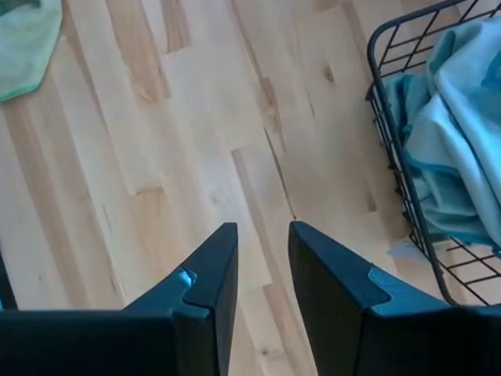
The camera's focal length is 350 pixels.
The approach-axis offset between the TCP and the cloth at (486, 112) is 16.7 cm.
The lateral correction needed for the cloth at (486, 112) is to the right.
